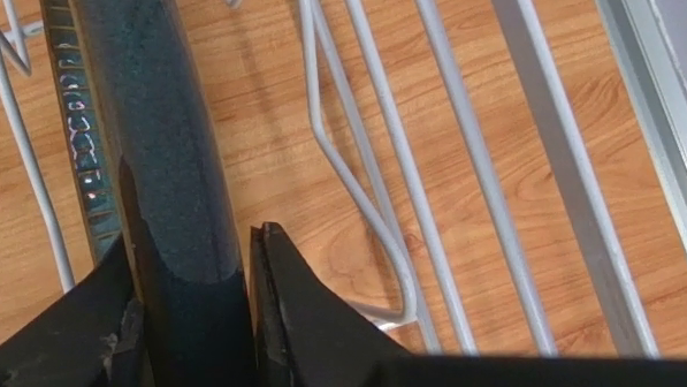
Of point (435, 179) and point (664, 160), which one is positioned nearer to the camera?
point (435, 179)

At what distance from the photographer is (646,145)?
0.824ft

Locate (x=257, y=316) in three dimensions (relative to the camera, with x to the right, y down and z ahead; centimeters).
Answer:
(-1.2, 1.7, 10.2)

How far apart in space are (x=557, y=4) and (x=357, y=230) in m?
0.10

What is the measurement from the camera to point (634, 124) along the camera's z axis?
0.25 metres

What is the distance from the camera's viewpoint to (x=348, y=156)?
0.23 metres

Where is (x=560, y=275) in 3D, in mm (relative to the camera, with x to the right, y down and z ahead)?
(66, 25, 247)

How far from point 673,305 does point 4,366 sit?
226mm

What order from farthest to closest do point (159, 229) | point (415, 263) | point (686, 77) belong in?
point (686, 77) → point (415, 263) → point (159, 229)

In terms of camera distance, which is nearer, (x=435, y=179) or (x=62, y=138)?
(x=62, y=138)

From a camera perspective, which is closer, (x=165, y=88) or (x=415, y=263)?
(x=165, y=88)

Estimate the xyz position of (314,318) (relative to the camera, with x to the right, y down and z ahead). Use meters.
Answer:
(-0.004, 0.015, 0.092)

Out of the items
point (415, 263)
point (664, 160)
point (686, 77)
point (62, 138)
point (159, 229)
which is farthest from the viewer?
point (686, 77)

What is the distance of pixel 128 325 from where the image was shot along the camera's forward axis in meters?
0.09

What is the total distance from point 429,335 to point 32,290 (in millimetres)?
123

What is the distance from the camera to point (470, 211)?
24.1cm

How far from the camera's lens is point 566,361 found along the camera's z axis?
36 mm

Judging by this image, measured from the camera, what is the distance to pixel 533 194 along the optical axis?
0.24m

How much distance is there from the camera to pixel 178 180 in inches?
3.85

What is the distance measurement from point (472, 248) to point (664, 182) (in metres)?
0.07

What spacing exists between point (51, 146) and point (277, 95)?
0.236 ft

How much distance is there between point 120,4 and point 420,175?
0.493 ft

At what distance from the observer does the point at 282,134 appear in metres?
0.23
